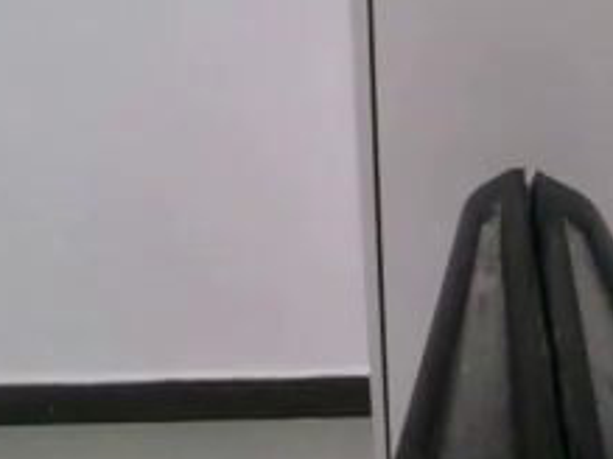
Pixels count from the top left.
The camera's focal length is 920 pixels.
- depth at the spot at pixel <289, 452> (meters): 1.157
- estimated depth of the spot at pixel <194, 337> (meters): 1.122
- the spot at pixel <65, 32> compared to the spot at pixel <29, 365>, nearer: spot at pixel <65, 32>
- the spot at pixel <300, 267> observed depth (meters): 1.039
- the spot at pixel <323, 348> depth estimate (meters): 1.127
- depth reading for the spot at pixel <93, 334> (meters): 1.126
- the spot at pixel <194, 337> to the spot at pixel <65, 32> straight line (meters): 0.406
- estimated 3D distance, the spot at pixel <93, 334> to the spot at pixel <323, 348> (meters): 0.267
